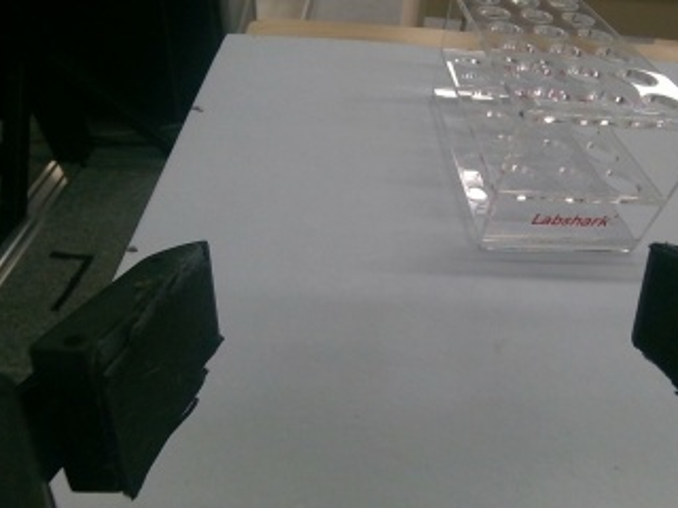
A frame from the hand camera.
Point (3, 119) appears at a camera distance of 1148 mm.
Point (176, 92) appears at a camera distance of 1289 mm.
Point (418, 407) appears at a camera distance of 156 mm.
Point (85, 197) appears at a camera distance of 1278 mm.
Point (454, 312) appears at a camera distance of 185 mm.
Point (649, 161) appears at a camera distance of 185 mm.
